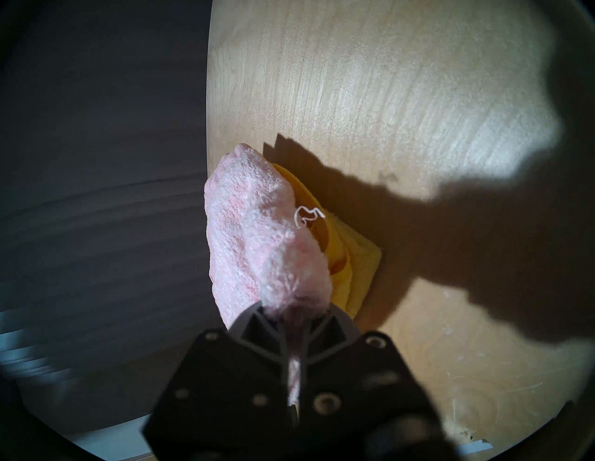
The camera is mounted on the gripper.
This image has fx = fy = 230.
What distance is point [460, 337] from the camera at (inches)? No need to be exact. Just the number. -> 4
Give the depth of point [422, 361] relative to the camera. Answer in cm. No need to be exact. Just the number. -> 13
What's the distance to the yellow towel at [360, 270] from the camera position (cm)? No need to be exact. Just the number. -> 14
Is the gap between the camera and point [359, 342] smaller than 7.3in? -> Yes
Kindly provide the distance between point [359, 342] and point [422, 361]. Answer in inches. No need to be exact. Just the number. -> 4
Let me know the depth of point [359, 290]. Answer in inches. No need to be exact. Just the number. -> 6
